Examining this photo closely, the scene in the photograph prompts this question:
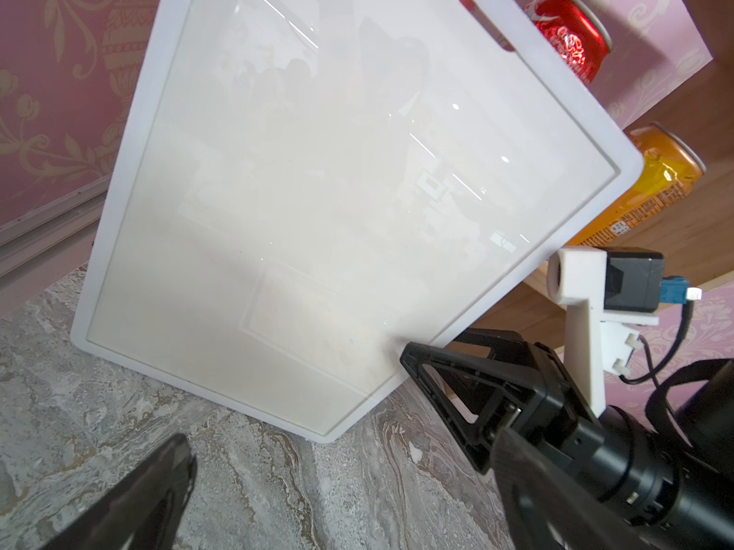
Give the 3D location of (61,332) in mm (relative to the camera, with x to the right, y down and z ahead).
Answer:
(-233, 41, 217)

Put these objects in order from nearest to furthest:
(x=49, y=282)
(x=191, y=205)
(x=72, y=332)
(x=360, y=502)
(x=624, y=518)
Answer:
(x=191, y=205)
(x=624, y=518)
(x=72, y=332)
(x=49, y=282)
(x=360, y=502)

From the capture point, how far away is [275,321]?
216 millimetres

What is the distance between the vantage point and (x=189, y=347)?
22.6 cm

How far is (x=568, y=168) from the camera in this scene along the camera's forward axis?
0.559 ft

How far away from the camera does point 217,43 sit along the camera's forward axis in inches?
5.10

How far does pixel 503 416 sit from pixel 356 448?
0.599 ft

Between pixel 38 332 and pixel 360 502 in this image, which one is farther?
pixel 360 502

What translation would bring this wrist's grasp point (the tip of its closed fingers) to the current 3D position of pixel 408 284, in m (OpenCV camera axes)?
(0.034, -0.043, 0.108)

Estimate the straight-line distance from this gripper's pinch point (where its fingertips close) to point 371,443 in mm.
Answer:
270

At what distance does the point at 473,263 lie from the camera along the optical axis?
197 mm

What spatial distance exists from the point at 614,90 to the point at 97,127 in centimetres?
60.8

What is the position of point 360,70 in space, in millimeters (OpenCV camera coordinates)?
(-4, -88, 140)

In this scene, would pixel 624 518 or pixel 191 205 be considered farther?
pixel 624 518

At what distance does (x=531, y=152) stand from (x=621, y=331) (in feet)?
0.385

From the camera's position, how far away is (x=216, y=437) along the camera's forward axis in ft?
0.814

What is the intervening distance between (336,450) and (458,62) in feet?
1.023

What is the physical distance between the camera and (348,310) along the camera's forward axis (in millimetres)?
213

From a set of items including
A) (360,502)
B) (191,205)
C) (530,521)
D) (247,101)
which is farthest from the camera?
(360,502)

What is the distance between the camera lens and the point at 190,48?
0.129 m

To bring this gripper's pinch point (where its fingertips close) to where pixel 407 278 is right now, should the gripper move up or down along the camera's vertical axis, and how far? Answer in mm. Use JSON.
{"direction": "up", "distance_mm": 47}

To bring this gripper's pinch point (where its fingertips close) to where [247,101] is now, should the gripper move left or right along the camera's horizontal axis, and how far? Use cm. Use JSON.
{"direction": "left", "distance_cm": 5.0}

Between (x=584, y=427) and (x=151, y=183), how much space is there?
261 mm

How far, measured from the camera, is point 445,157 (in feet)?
0.537

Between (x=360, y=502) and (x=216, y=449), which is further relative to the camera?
(x=360, y=502)

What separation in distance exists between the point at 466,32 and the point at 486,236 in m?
0.097

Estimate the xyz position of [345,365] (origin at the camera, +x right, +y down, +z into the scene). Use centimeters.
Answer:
(-1.8, 6.6, 24.2)
